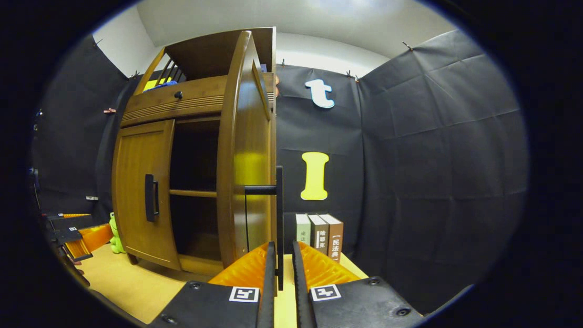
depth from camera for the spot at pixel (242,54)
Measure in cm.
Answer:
13.5cm
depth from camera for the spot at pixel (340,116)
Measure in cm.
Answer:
110.9cm
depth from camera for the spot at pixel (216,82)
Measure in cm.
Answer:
41.9cm
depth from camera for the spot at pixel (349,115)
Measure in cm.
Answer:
112.3cm
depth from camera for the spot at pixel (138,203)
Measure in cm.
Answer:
33.1cm
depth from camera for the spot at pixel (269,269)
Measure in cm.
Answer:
8.6cm
